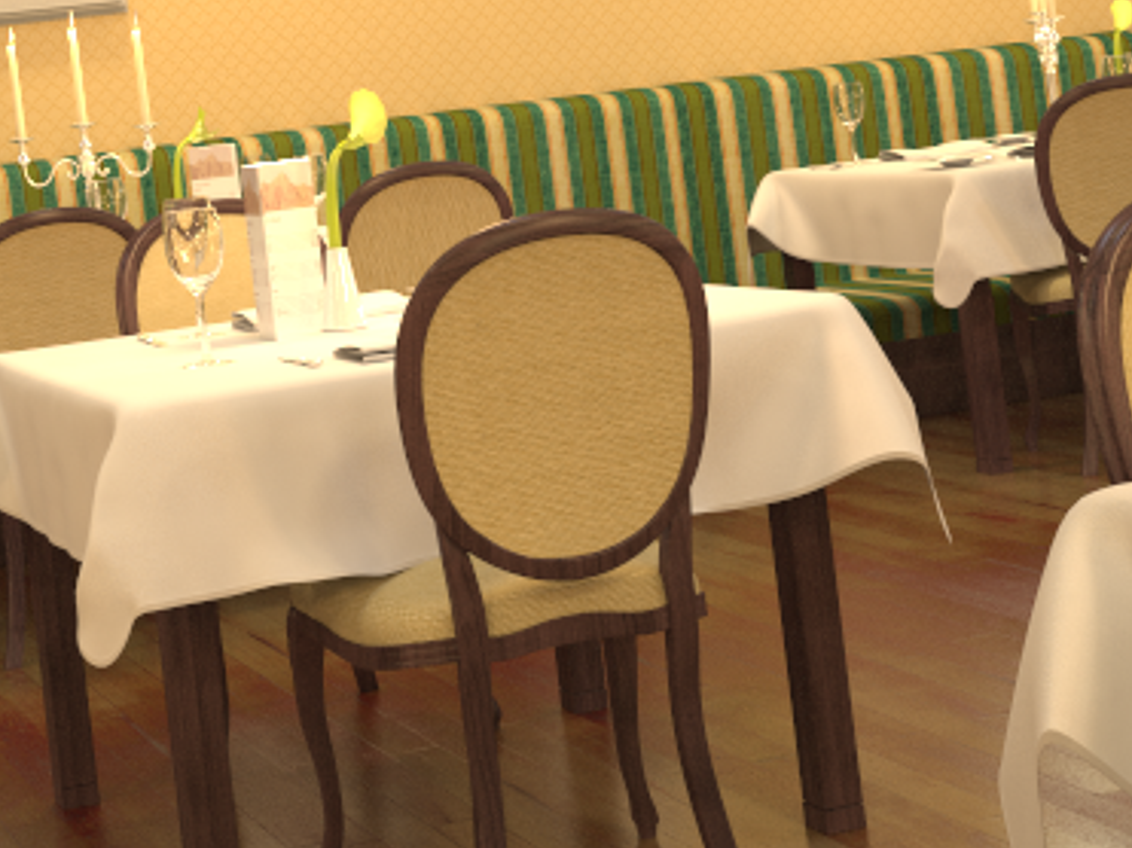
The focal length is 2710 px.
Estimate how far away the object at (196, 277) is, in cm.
397.3
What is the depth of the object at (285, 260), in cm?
430.5
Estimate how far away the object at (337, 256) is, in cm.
425.4
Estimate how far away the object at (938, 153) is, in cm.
750.5
